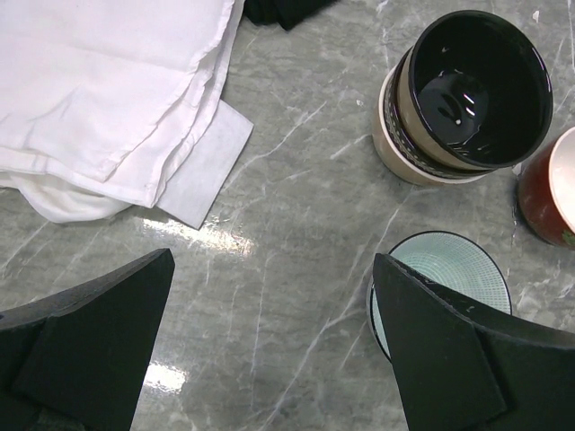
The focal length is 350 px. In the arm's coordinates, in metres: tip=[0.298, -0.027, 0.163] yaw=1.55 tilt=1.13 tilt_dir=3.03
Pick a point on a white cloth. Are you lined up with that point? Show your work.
White cloth: pixel (94, 71)
Spot straight below the gripper: (247, 280)
Offset right in the picture ≈ -0.129 m
Offset up in the picture ≈ 0.159 m
Picture right, in the arm's axes = (cos(yaw), sin(yaw)) = (cos(1.55), sin(1.55)) = (0.021, 1.000)
Picture up, in the arm's axes = (-sin(yaw), cos(yaw)) = (-1.000, 0.021)
Move = offset right × picture right + offset up × picture up = -0.129 × (0.021, 1.000) + 0.159 × (-1.000, 0.021) = (-0.162, -0.126) m
Goal = tip + move = (0.298, -0.027) + (-0.162, -0.126) = (0.136, -0.153) m
Distance to move = √((-0.162)² + (-0.126)²) = 0.205 m
Lined up (within 0.02 m)? 0.205 ≥ 0.02, so no
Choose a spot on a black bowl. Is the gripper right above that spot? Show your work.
Black bowl: pixel (480, 83)
Spot straight below the gripper: (247, 280)
Offset right in the picture ≈ 0.172 m
Offset up in the picture ≈ 0.152 m
Picture right, in the arm's axes = (cos(yaw), sin(yaw)) = (cos(1.55), sin(1.55)) = (0.021, 1.000)
Picture up, in the arm's axes = (-sin(yaw), cos(yaw)) = (-1.000, 0.021)
Move = offset right × picture right + offset up × picture up = 0.172 × (0.021, 1.000) + 0.152 × (-1.000, 0.021) = (-0.148, 0.175) m
Goal = tip + move = (0.298, -0.027) + (-0.148, 0.175) = (0.150, 0.148) m
Distance to move = √((-0.148)² + 0.175²) = 0.229 m
Lined up (within 0.02 m)? 0.229 ≥ 0.02, so no
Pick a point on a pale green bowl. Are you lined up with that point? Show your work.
Pale green bowl: pixel (447, 258)
Spot straight below the gripper: (247, 280)
Offset right in the picture ≈ 0.158 m
Offset up in the picture ≈ 0.018 m
Picture right, in the arm's axes = (cos(yaw), sin(yaw)) = (cos(1.55), sin(1.55)) = (0.021, 1.000)
Picture up, in the arm's axes = (-sin(yaw), cos(yaw)) = (-1.000, 0.021)
Move = offset right × picture right + offset up × picture up = 0.158 × (0.021, 1.000) + 0.018 × (-1.000, 0.021) = (-0.015, 0.158) m
Goal = tip + move = (0.298, -0.027) + (-0.015, 0.158) = (0.283, 0.131) m
Distance to move = √((-0.015)² + 0.158²) = 0.159 m
Lined up (within 0.02 m)? 0.159 ≥ 0.02, so no
